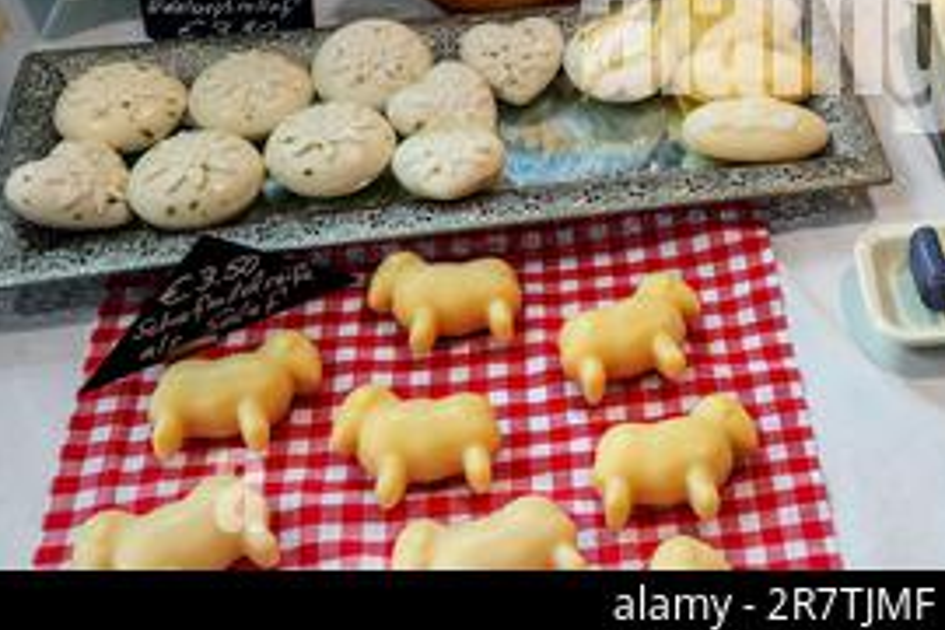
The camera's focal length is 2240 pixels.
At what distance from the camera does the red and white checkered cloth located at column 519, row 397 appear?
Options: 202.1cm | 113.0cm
113.0cm
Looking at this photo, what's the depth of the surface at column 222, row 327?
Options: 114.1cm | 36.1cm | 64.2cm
114.1cm
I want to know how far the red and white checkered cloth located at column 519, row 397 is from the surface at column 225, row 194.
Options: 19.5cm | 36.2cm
19.5cm
